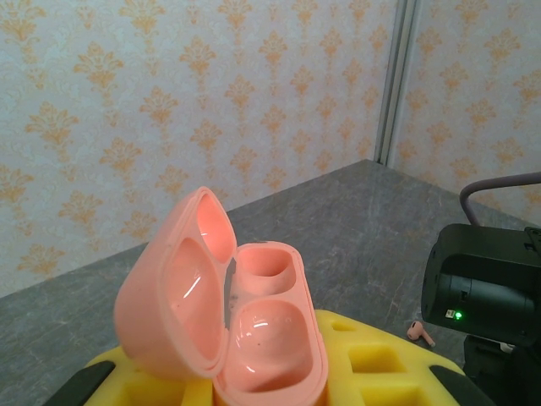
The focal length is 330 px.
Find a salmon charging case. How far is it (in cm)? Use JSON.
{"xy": [256, 342], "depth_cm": 7.0}
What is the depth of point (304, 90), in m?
0.652
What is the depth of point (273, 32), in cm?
56.1
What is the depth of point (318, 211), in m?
0.647
